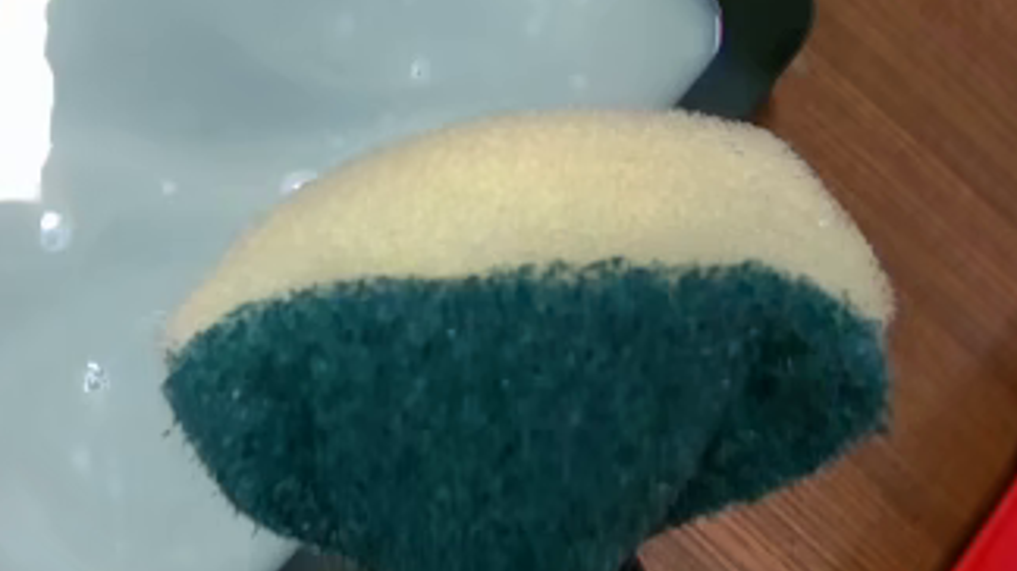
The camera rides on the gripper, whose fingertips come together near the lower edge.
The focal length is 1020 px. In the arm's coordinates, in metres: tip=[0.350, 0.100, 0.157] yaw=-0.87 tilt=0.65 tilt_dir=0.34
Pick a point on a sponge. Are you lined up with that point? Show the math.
Sponge: pixel (528, 346)
Where the gripper would land if lowered straight down: (339, 424)
Gap right in the picture ~ -0.009 m, ignoring height (the point only appears right of the landing spot because of the viewpoint)
Gap up in the picture ~ 0.019 m
Picture right, in the arm's axes = (cos(yaw), sin(yaw)) = (cos(-0.87), sin(-0.87)) = (0.645, -0.764)
Picture up, in the arm's axes = (-sin(yaw), cos(yaw)) = (0.764, 0.645)
Move = gap right * picture right + gap up * picture up = -0.009 * (0.645, -0.764) + 0.019 * (0.764, 0.645) = (0.009, 0.019) m
Goal = tip + move = (0.350, 0.100) + (0.009, 0.019) = (0.359, 0.119) m
Distance to move = sqrt(0.009**2 + 0.019**2) = 0.021 m
Lined up (within 0.02 m)? 0.021 >= 0.02, so no
